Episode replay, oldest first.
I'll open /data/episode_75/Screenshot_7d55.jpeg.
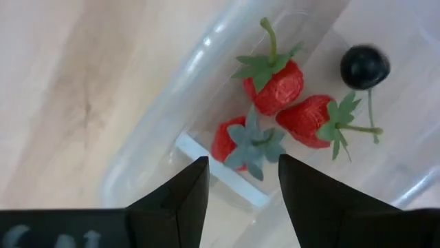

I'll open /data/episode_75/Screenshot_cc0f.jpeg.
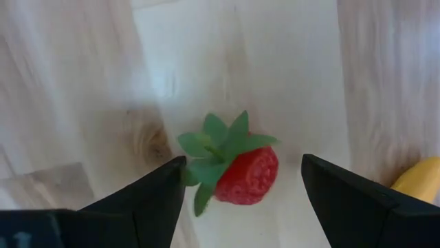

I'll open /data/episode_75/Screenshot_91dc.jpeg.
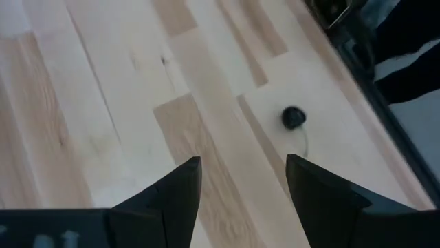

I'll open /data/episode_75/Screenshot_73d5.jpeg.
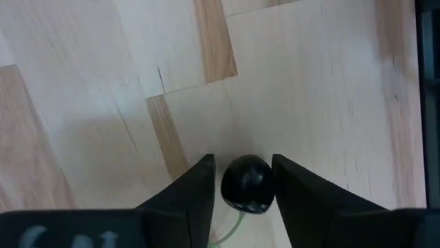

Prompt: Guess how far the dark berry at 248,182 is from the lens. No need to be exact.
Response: 9 cm

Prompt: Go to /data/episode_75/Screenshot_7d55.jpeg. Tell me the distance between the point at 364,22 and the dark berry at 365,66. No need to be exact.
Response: 3 cm

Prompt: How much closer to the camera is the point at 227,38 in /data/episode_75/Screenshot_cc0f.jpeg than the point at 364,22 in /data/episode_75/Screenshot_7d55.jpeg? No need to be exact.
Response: 3 cm

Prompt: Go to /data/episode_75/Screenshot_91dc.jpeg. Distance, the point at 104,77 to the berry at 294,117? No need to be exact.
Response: 22 cm

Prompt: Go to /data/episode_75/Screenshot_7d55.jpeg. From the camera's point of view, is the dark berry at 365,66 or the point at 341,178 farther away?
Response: The point at 341,178

